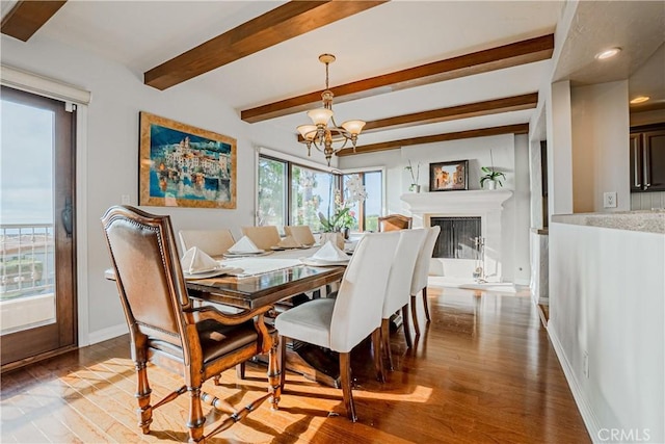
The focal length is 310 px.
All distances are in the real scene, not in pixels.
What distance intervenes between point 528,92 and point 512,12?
5.59 ft

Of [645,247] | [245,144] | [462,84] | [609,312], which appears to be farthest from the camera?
[245,144]

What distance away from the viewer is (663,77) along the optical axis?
293cm

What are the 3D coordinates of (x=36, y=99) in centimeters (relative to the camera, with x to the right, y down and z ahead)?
(-225, -93, 237)

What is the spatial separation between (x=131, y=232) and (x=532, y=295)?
4641 mm

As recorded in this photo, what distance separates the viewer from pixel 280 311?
260cm

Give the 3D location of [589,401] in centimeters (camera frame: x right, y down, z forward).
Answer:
(130, 91, 157)

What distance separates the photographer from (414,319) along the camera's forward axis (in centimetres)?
287

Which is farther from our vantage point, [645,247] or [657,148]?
[657,148]

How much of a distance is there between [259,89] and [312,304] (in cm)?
260

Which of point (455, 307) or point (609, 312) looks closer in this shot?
point (609, 312)

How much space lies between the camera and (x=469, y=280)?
17.0 feet

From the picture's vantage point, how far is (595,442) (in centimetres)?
141

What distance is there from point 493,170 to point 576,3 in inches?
142

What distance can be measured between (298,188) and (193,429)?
14.7 ft

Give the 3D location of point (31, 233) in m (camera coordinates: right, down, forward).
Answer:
(-2.30, 0.09, 2.38)

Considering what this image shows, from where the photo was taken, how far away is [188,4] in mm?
2117

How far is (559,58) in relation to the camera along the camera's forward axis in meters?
2.29

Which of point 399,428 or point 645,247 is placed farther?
point 399,428

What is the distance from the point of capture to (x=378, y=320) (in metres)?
1.99

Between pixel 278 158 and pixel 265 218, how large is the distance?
1.00 meters

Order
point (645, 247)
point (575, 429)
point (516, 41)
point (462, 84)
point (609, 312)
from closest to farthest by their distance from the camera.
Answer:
point (645, 247) → point (609, 312) → point (575, 429) → point (516, 41) → point (462, 84)

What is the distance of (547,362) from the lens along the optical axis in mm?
2271
